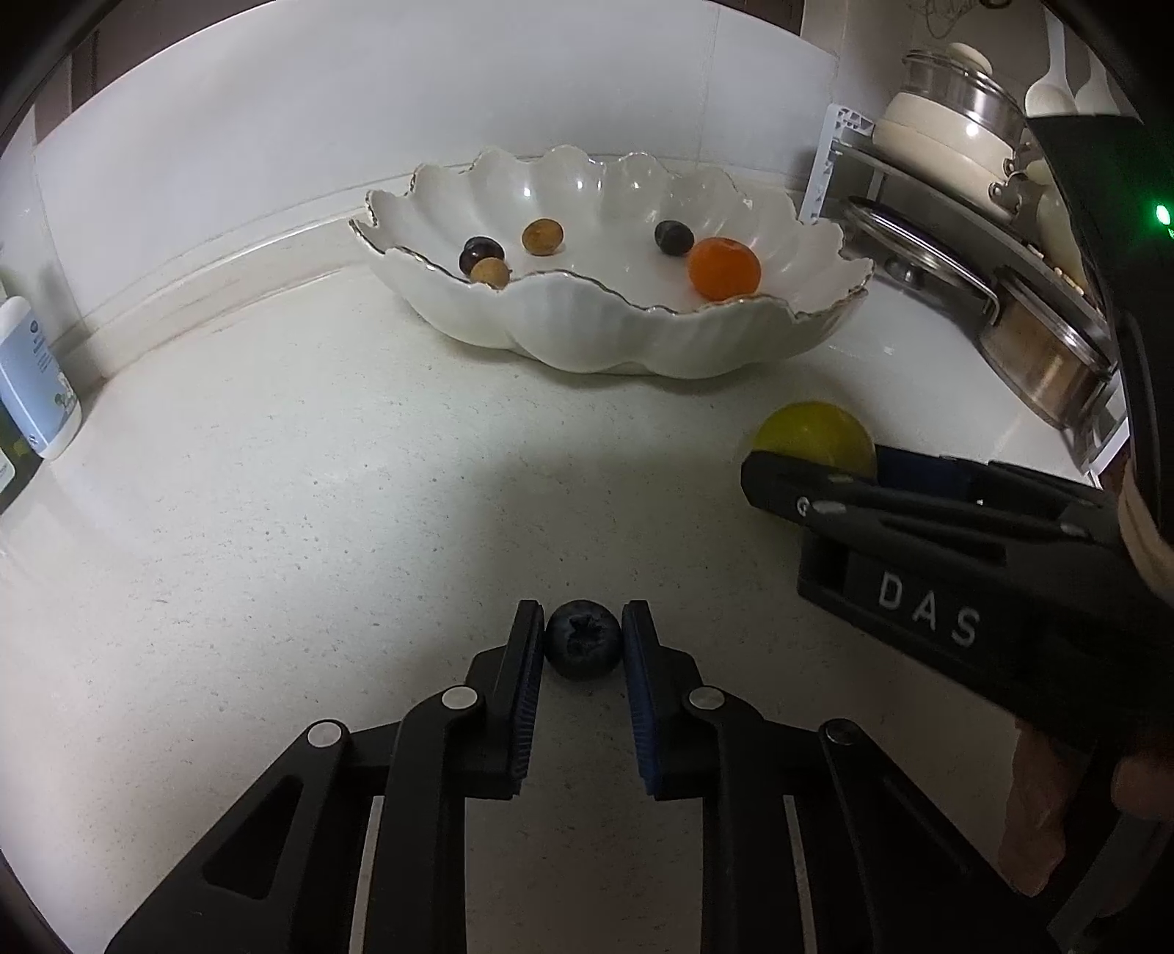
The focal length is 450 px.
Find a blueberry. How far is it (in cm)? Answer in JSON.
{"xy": [583, 640], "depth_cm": 11.5}
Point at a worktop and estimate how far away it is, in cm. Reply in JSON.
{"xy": [330, 528], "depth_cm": 14.9}
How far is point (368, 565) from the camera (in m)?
0.141
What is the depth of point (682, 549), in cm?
15.3
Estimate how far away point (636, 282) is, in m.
0.261
